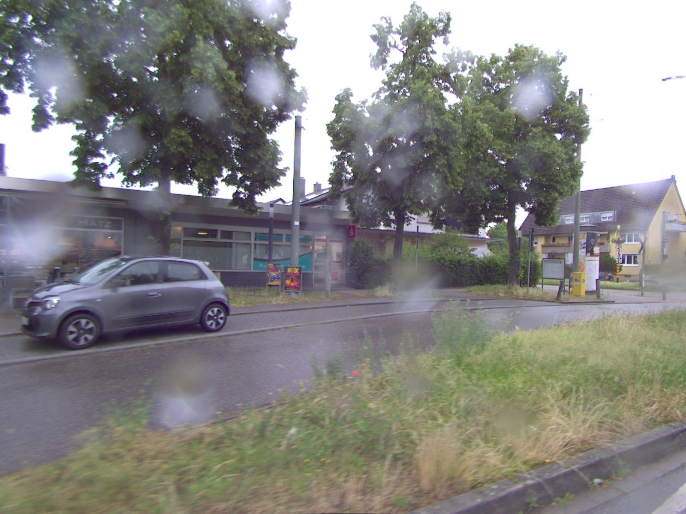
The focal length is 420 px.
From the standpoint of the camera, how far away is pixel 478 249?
1269 inches

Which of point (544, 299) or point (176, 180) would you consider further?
point (544, 299)

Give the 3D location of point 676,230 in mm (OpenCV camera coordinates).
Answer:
(45453, -3446, 57060)

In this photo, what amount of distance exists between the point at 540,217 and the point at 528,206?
61.1 inches

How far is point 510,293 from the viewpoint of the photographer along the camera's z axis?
66.5 ft

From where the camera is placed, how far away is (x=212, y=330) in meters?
8.72

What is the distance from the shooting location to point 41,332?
6811 millimetres

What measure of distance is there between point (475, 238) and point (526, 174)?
607 inches

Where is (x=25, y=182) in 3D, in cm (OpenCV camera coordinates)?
(-1127, -255, 1514)

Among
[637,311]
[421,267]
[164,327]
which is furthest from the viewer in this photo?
[421,267]

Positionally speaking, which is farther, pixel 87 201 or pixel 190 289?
pixel 87 201

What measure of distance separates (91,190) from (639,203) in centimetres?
6229

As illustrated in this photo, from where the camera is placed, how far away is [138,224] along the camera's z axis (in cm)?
1827

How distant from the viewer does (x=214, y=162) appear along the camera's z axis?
13510 mm

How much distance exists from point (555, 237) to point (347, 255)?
2041 inches

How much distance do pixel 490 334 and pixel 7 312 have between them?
10505 mm

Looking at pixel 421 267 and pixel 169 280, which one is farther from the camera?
pixel 421 267

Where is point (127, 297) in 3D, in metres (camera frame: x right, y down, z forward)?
(-3.88, 0.71, 7.63)

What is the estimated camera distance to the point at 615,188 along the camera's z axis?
6024 cm

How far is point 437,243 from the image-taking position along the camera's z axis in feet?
93.1

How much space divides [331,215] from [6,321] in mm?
14821

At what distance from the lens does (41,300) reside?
694 cm

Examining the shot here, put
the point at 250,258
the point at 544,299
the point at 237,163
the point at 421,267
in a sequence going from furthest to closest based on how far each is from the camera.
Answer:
1. the point at 421,267
2. the point at 250,258
3. the point at 544,299
4. the point at 237,163
